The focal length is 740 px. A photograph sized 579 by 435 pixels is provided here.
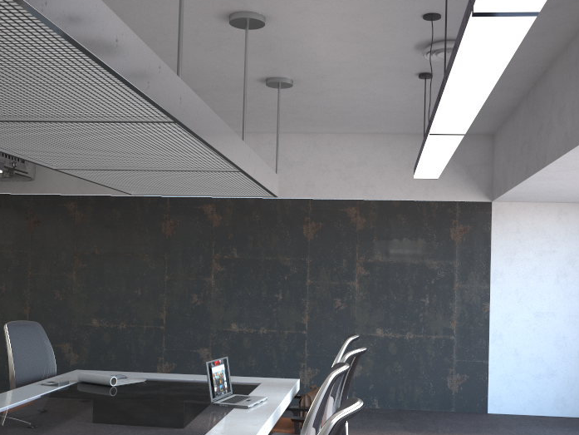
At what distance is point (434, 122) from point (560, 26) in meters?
1.70

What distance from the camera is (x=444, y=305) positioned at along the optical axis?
8.84 meters

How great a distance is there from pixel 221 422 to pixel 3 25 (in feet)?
8.77

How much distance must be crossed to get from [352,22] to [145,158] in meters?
1.72

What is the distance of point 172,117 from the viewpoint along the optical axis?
3.33 m

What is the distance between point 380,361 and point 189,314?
2.44 m

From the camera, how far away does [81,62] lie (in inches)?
101

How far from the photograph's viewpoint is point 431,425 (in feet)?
25.9

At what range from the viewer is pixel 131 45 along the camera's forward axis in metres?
2.74

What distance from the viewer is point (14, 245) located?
956 cm

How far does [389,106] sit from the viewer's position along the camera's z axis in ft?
24.9

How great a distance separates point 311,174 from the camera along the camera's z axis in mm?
9168

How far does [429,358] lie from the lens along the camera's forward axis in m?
8.82

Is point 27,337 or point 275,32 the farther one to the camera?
point 27,337

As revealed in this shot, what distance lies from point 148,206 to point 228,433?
5834 millimetres

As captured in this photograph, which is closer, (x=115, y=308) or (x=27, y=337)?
(x=27, y=337)

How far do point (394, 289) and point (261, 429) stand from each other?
5.14m

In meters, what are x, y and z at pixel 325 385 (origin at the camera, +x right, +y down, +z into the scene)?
(0.17, 0.80, 3.48)

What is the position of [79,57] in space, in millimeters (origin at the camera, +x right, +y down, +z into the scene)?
(-701, -531, 2502)

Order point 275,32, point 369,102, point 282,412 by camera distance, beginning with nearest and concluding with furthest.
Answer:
1. point 282,412
2. point 275,32
3. point 369,102

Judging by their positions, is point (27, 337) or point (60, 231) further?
point (60, 231)

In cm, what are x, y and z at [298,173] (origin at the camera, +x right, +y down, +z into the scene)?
(11, -54, 919)

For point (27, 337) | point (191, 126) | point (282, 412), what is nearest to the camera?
point (191, 126)
